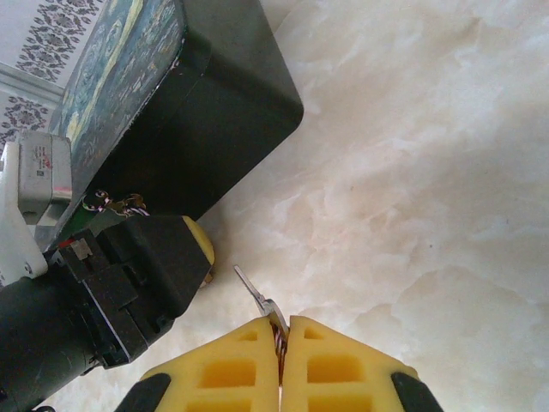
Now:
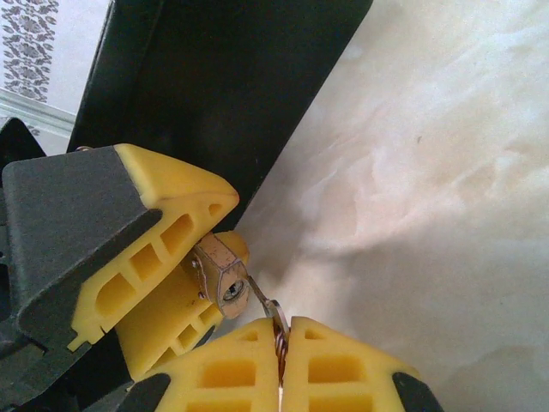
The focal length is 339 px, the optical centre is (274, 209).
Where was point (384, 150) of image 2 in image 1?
[332, 189]
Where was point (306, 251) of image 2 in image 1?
[278, 244]
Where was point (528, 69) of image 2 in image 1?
[407, 165]
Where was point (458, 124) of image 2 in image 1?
[373, 185]
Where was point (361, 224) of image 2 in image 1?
[315, 233]
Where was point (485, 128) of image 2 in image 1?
[385, 191]
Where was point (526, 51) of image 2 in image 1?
[408, 154]
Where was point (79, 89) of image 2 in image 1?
[15, 40]
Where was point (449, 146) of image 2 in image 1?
[367, 197]
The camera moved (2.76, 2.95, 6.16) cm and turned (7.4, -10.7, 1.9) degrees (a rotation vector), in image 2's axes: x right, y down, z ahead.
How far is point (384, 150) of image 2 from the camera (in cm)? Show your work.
In image 1: (332, 189)
Lens distortion: small
With the camera's turn undone = (332, 189) rotated by (-7.4, 10.7, -1.9) degrees = (400, 230)
Shift in y = 230 - 150 = 80 px
Pixels from centre = 230 - 209 = 21 px
Depth = (focal length × move down - pixels from centre × move ahead) / shift = (339 × 2.95 - 21 × 6.16) / 80 = (1000.05 - 129.36) / 80 = 870.69 / 80 = 10.9 cm
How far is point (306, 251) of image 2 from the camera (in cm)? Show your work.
In image 1: (278, 244)
Lens distortion: small
With the camera's turn undone = (278, 244) rotated by (-7.4, 10.7, -1.9) degrees = (345, 289)
Shift in x = 345 - 306 = 39 px
Pixels from centre = 345 - 274 = 71 px
Depth = (focal length × move right - pixels from centre × move ahead) / shift = (339 × 2.76 - 71 × 6.16) / 39 = (935.64 - 437.36) / 39 = 498.28 / 39 = 12.8 cm
